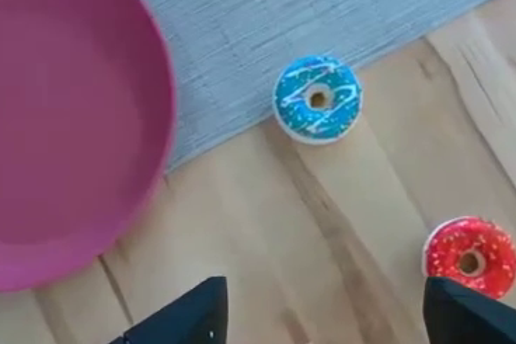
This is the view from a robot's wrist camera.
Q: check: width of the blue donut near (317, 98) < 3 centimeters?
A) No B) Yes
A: A)
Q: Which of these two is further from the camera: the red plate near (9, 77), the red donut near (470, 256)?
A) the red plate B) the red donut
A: A)
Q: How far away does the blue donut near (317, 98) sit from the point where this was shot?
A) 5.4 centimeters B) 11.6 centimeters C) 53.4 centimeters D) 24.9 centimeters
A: D)
